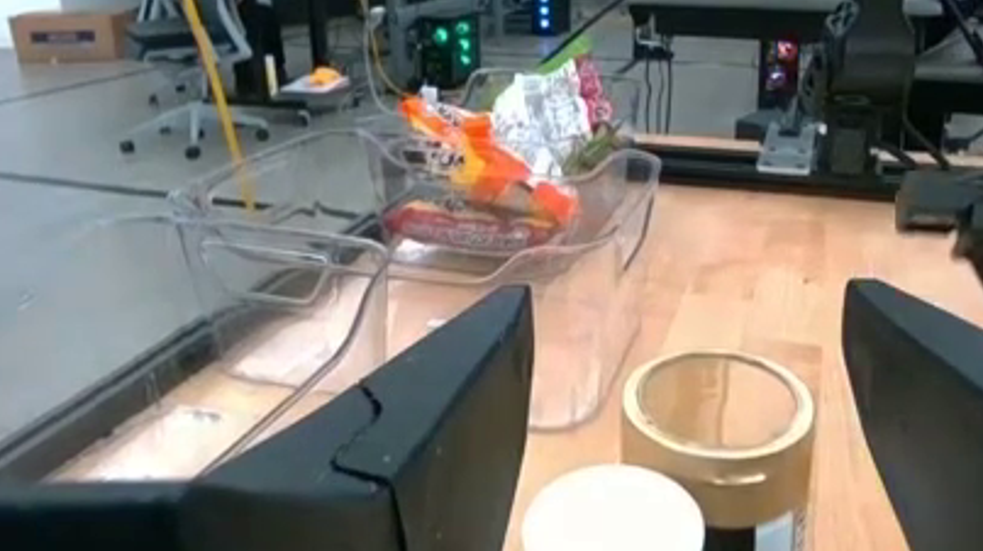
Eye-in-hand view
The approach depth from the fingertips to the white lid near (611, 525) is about 53 millimeters.
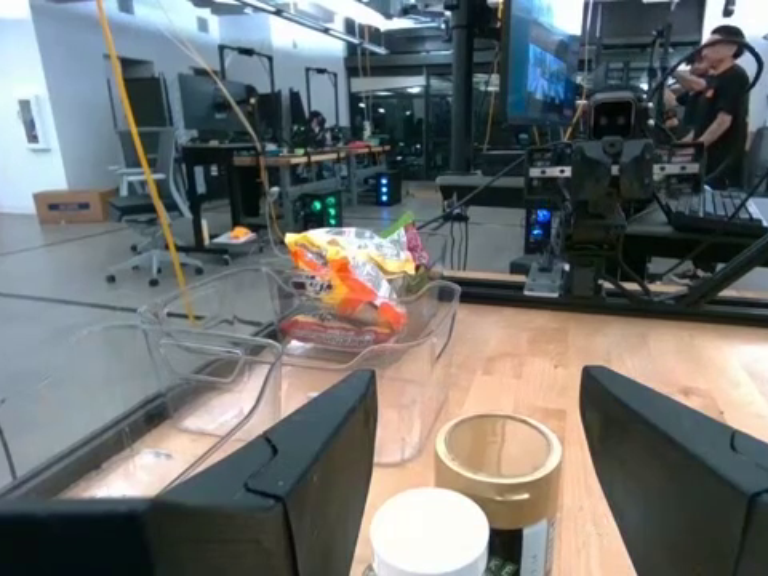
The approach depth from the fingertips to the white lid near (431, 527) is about 53 millimeters.
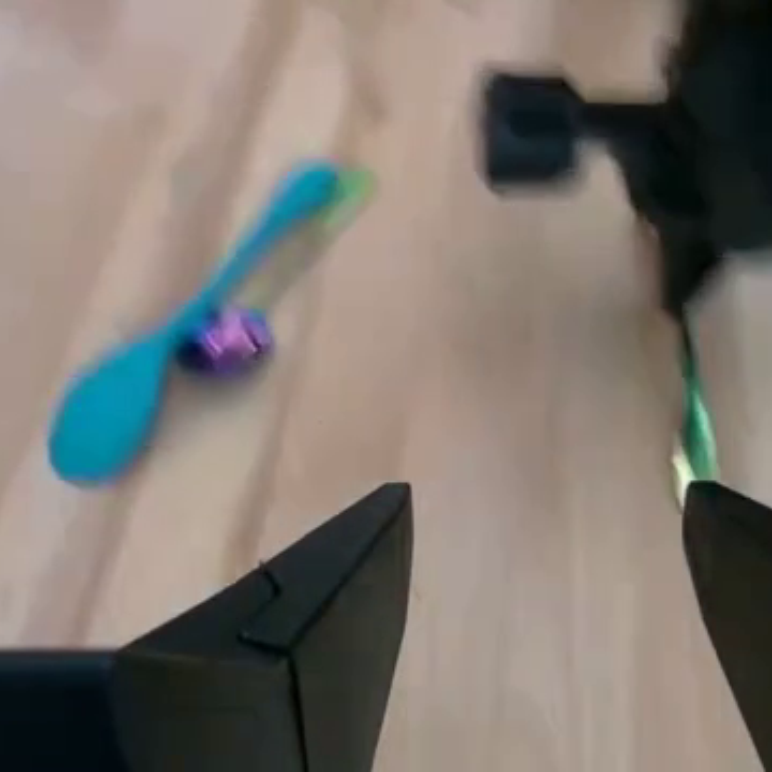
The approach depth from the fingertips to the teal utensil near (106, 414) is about 129 millimeters.
